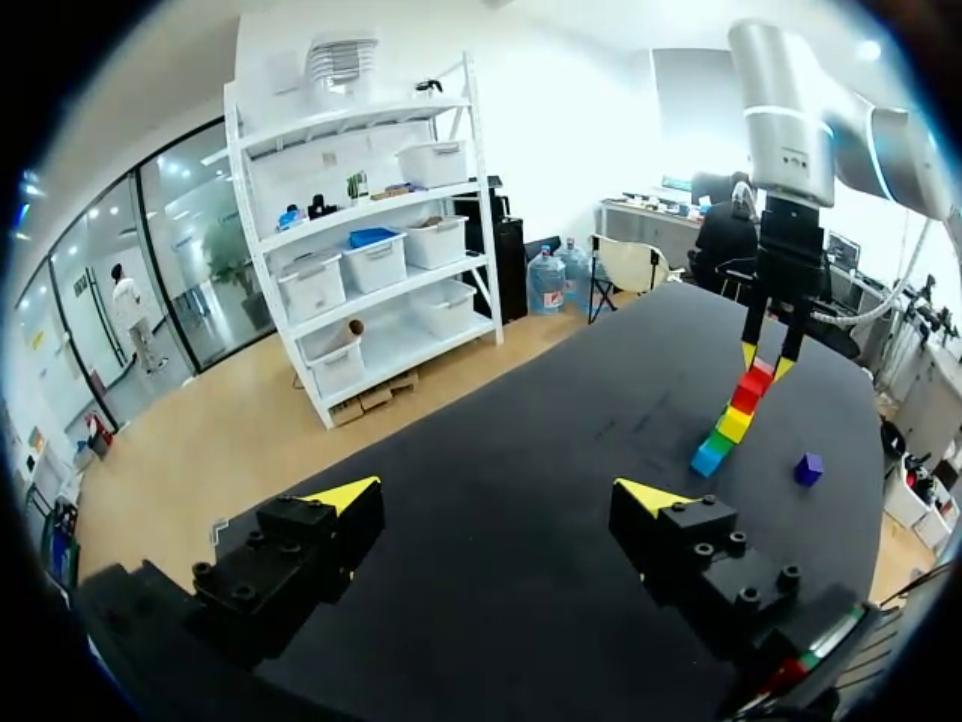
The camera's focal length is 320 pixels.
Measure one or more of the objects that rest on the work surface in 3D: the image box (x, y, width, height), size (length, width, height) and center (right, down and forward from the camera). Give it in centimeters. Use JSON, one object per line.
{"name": "blue cube", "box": [690, 441, 35, 37], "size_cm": [3.5, 1.7, 3.0], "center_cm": [26.2, 12.0, 28.8]}

